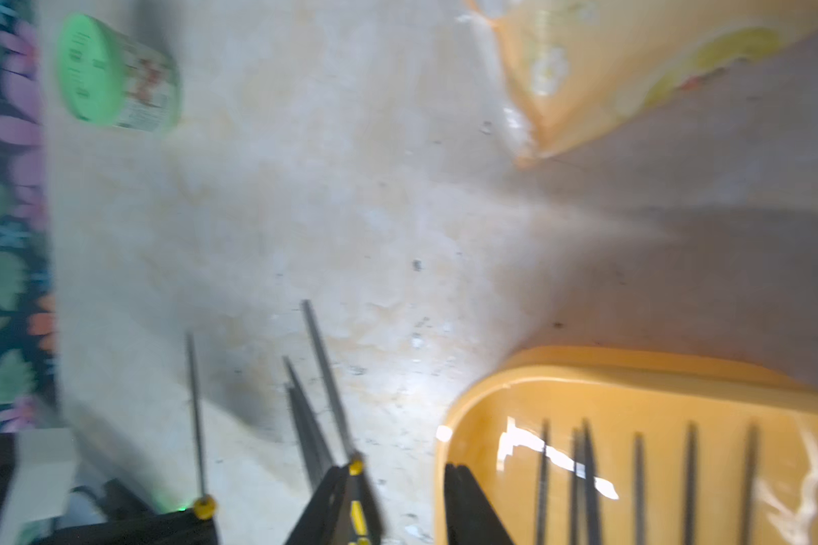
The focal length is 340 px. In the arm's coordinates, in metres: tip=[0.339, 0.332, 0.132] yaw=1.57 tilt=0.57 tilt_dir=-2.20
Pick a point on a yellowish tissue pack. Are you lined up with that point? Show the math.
Yellowish tissue pack: at (587, 58)
Going straight down, the gripper lands at: (448, 404)
Offset right in the image ~ 0.042 m
Offset up in the image ~ 0.126 m
Image right, in the arm's axes = (cos(yaw), sin(yaw)) = (cos(1.57), sin(1.57)) = (0.001, 1.000)
Image up, in the arm's axes = (-sin(yaw), cos(yaw)) = (-1.000, 0.001)
Move = offset right * image right + offset up * image up = 0.042 * (0.001, 1.000) + 0.126 * (-1.000, 0.001) = (-0.126, 0.042) m
New position = tip + move = (0.339, 0.332) + (-0.126, 0.042) = (0.213, 0.374) m
Length of the move = sqrt((-0.126)**2 + 0.042**2) = 0.133 m
Lined up (within 0.02 m)? 0.133 >= 0.02, so no
